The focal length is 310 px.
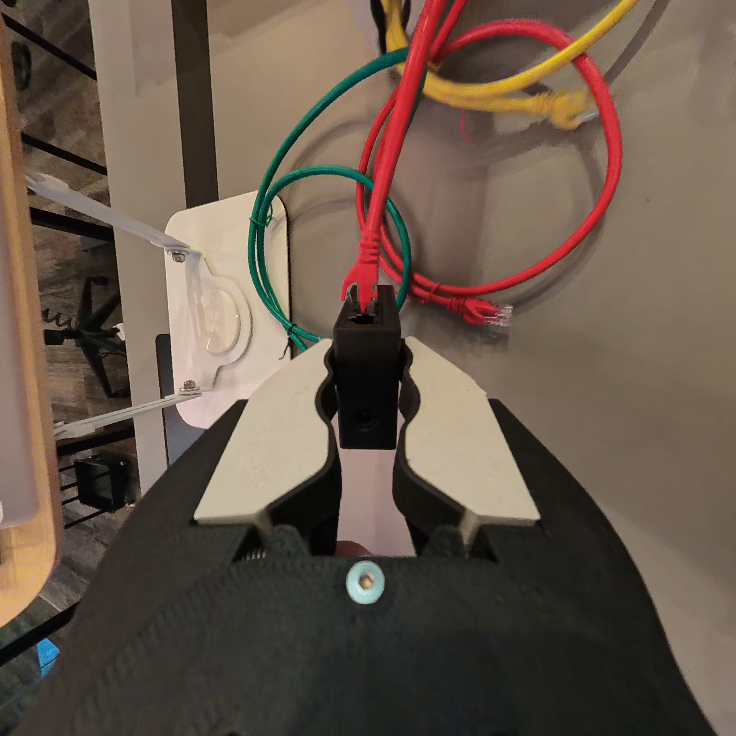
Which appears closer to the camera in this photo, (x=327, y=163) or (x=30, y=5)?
(x=327, y=163)

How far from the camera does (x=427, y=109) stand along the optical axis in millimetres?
207

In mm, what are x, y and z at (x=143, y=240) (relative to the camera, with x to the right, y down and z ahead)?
(-258, -147, 355)

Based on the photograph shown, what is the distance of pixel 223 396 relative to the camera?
12.50 inches

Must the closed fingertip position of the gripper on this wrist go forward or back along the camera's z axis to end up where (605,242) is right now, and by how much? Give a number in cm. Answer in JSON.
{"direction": "forward", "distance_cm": 3.2}

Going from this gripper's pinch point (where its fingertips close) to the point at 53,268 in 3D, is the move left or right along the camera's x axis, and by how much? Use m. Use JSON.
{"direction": "left", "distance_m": 1.980}

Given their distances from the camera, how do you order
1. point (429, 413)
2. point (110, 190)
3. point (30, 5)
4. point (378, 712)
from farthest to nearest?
point (30, 5), point (110, 190), point (429, 413), point (378, 712)

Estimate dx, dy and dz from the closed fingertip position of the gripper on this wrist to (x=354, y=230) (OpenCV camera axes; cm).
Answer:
(-1.1, -9.6, 9.7)

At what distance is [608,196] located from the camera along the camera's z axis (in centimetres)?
15.8

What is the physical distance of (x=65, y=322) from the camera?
6.131 ft

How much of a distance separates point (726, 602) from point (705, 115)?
253mm

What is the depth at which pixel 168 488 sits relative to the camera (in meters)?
0.07

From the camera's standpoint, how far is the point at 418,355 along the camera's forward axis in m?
0.11

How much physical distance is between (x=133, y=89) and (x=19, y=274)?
325mm

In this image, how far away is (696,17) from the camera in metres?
0.15

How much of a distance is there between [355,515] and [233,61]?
0.41m

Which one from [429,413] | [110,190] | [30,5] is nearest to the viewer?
[429,413]

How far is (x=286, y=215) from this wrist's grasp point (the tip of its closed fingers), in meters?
0.18

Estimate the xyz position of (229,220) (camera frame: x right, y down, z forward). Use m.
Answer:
(-0.130, -0.138, 0.289)

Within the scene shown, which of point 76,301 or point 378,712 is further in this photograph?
point 76,301

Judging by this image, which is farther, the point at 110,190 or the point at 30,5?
the point at 30,5

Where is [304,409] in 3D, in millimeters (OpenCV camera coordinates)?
(-18, 12, 89)

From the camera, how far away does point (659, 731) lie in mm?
36

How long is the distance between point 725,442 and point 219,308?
1.212 ft

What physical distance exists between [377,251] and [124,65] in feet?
1.49

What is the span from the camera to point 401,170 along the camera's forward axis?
0.22m

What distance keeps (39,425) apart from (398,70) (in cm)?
30.4
